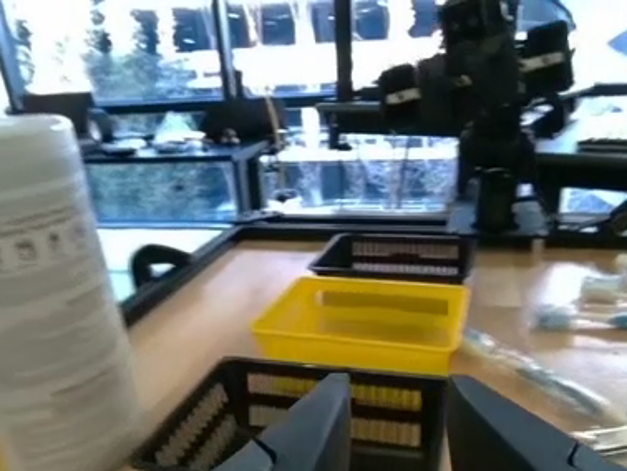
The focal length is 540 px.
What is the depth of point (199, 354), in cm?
48.1
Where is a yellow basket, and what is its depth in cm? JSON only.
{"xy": [369, 324], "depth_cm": 47.5}
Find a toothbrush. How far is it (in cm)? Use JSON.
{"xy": [553, 317], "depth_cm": 49.8}
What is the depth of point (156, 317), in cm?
55.6
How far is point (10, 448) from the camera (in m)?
0.31
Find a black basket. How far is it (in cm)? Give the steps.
Pixel: (362, 256)
Endpoints: (319, 256), (472, 260)
Apparent size = sqrt((472 - 319)^2 + (260 - 256)^2) = 153 px
Physical size ≈ 16.0 cm
Distance from the camera = focal length * physical size / apparent size = 540 * 16.0 / 153 = 56.5 cm
